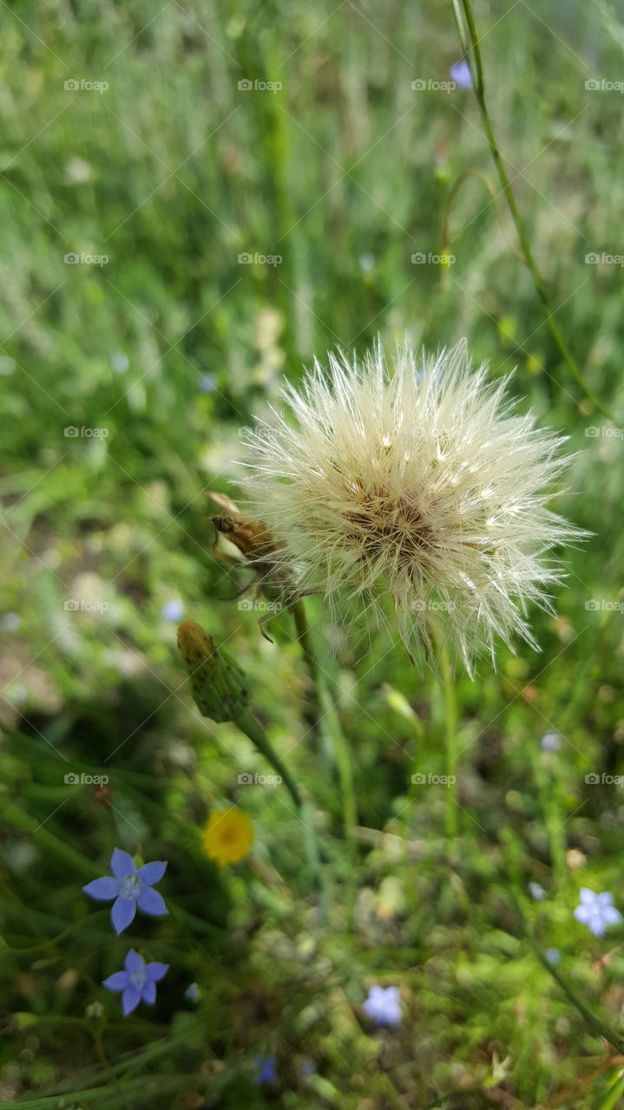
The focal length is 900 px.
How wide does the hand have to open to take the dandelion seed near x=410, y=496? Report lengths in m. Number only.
0.041
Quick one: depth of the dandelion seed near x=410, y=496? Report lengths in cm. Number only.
10.9
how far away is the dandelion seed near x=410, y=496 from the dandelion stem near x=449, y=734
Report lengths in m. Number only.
0.041
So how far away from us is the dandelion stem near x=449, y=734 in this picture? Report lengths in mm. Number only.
132
